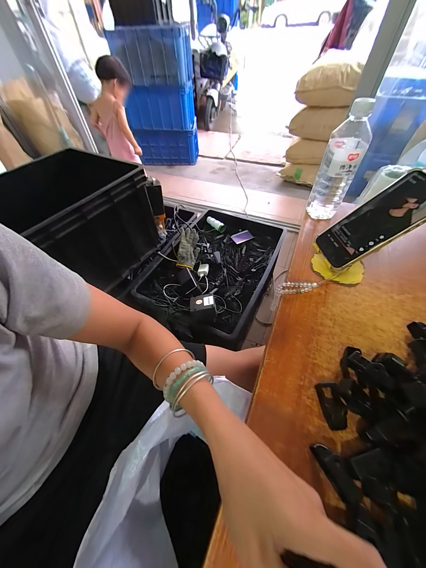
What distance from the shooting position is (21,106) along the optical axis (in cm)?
171.6

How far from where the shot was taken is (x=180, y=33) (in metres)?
1.523

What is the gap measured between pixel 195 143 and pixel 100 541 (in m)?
2.477

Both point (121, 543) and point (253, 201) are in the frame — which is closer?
point (121, 543)

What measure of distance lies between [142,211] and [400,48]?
3.799ft

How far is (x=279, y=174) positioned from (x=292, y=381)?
6.431 feet

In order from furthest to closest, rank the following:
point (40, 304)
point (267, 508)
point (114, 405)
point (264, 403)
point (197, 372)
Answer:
point (114, 405) → point (264, 403) → point (197, 372) → point (40, 304) → point (267, 508)

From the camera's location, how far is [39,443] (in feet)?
0.784

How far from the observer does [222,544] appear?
19.5 centimetres

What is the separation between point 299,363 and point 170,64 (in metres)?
2.274

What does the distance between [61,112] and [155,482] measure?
2523 millimetres

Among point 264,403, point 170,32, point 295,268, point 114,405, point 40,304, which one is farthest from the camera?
point 170,32

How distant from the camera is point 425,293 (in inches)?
14.35

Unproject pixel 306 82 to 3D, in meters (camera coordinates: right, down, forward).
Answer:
(0.588, -1.271, 1.315)

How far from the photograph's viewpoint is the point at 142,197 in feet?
2.343

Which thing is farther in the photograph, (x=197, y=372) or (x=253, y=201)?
(x=253, y=201)

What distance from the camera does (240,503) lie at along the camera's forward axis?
0.149m

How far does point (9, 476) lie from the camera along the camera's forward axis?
21.7cm

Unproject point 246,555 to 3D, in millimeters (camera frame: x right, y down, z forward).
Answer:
(22, 177, 136)

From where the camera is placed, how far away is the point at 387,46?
817mm

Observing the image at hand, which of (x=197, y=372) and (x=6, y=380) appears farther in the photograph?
(x=197, y=372)

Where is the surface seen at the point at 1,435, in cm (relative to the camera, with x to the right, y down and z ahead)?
(-16.4, 11.7, 16.2)

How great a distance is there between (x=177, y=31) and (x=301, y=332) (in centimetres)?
224.3
